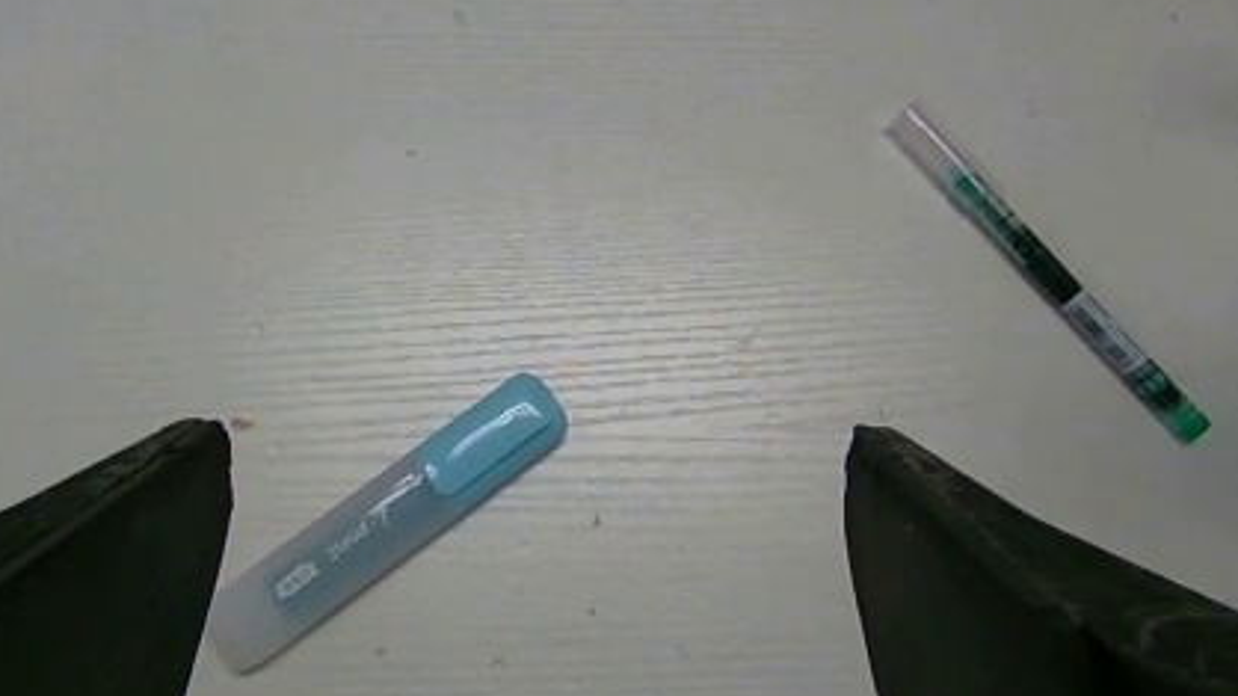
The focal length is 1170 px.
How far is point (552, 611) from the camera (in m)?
0.344
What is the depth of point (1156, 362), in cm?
37.9
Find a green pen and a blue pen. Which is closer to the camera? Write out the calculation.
Green pen: pixel (913, 128), depth ≈ 39.4 cm
Blue pen: pixel (513, 427), depth ≈ 34.4 cm
Comparison: 34.4 < 39.4
Answer: blue pen
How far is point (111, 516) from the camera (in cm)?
11.3
